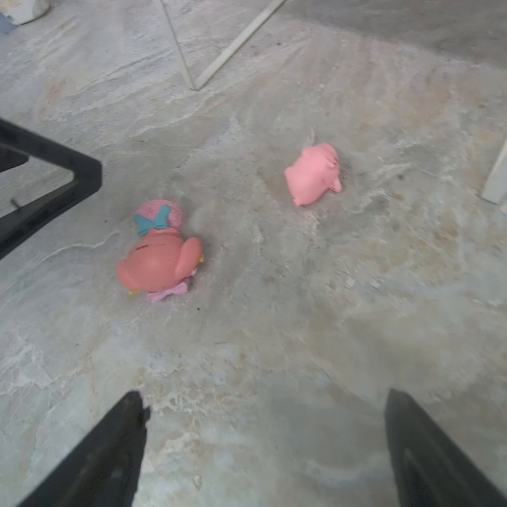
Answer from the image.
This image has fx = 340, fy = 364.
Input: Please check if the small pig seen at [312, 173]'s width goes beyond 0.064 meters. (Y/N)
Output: N.
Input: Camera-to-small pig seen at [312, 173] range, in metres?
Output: 0.239 meters.
